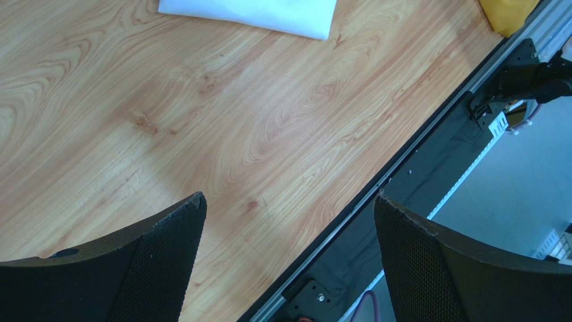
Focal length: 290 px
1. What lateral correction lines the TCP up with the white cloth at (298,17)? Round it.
1 cm right.
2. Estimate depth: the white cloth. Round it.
38 cm.
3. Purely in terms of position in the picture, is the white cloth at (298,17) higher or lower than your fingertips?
Higher.
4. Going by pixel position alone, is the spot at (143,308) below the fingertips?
Yes.
